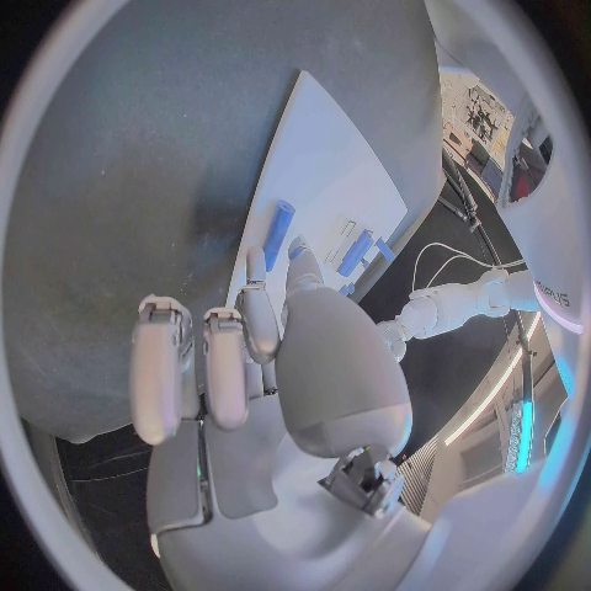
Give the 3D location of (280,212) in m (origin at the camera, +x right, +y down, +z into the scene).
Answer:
(-0.008, -0.050, 0.119)

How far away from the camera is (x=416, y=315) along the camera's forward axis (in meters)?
0.378

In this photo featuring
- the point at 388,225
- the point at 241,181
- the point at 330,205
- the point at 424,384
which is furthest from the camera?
the point at 424,384

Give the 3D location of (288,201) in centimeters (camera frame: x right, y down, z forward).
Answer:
(-0.1, -6.0, 12.5)

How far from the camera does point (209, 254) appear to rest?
0.386 ft

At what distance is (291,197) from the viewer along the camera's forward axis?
124 millimetres

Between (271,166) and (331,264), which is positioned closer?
(271,166)

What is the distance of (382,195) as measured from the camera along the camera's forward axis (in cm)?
20.6

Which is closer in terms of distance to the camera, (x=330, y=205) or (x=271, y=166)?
(x=271, y=166)

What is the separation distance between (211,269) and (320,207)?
111mm

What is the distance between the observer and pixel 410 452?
2.758 feet

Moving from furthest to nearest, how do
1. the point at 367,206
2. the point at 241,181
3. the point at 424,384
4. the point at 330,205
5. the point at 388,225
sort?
the point at 424,384 → the point at 388,225 → the point at 367,206 → the point at 330,205 → the point at 241,181

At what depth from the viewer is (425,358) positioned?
796mm

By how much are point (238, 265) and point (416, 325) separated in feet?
1.537

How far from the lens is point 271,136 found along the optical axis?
8.4cm

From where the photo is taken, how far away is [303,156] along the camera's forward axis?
10.4 cm

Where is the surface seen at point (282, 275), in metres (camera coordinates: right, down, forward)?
(-0.009, -0.019, 0.197)

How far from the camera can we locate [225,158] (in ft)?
0.256

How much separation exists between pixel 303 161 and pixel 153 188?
3.87 inches

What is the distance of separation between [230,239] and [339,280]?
0.810 feet

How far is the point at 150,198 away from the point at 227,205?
4.9cm

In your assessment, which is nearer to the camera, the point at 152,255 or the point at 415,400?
the point at 152,255

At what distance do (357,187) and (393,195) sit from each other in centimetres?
12.3
